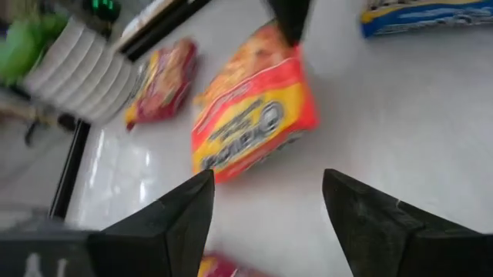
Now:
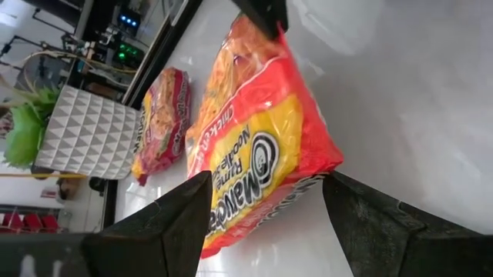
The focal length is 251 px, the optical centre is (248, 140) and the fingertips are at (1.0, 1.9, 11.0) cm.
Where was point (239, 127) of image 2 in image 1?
[254, 97]
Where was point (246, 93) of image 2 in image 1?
[262, 76]
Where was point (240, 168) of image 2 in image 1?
[250, 123]
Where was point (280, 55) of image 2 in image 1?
[294, 57]
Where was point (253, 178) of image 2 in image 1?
[261, 129]
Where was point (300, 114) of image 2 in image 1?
[303, 97]
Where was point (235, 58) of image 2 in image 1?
[257, 53]
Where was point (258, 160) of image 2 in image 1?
[266, 118]
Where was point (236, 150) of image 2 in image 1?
[249, 111]
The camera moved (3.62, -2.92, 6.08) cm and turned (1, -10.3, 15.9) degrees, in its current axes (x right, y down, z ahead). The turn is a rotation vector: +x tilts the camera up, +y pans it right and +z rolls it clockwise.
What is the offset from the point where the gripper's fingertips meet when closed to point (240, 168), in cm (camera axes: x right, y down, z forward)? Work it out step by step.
In image 1: (250, 123)
Lens distortion: small
Corrected for the turn = (250, 123) rotated by (-1, 10.3, -15.9) degrees = (291, 121)
Parallax in x = 291 - 240 = 51 px
Pixels from centre = 291 - 248 = 43 px
Depth = (focal length * move right - pixels from centre * move ahead) / parallax = (251 * 3.62 - 43 * 6.08) / 51 = (908.62 - 261.44) / 51 = 647.18 / 51 = 12.7 cm
Right of the camera = (x - centre x) * depth / focal length = (240 - 248) * 12.7 / 251 = -0.4 cm
Down from the camera = (y - centre y) * depth / focal length = (168 - 140) * 12.7 / 251 = 1.4 cm
From the fingertips = (right, down, depth) - fingertips = (-0.4, 1.4, 12.7) - (1.0, 1.9, 11.0) = (-1.4, -0.5, 1.7) cm
Between the fingers? no
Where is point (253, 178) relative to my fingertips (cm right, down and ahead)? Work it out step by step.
In image 1: (261, 129)
Lens distortion: small
Corrected for the turn = (261, 129) rotated by (-1, 10.3, -15.9) degrees = (304, 124)
Parallax in y = 124 - 178 = -54 px
Pixels from centre = 124 - 140 = -16 px
Depth = (focal length * move down - pixels from centre * move ahead) / parallax = (251 * (-2.92) - (-16) * 6.08) / (-54) = (-732.92 - (-97.28)) / (-54) = -635.64 / (-54) = 11.8 cm
Right of the camera = (x - centre x) * depth / focal length = (253 - 248) * 11.8 / 251 = 0.2 cm
Down from the camera = (y - centre y) * depth / focal length = (178 - 140) * 11.8 / 251 = 1.8 cm
From the fingertips = (right, down, depth) - fingertips = (0.2, 1.8, 11.8) - (1.0, 1.9, 11.0) = (-0.8, -0.1, 0.8) cm
Between the fingers? maybe
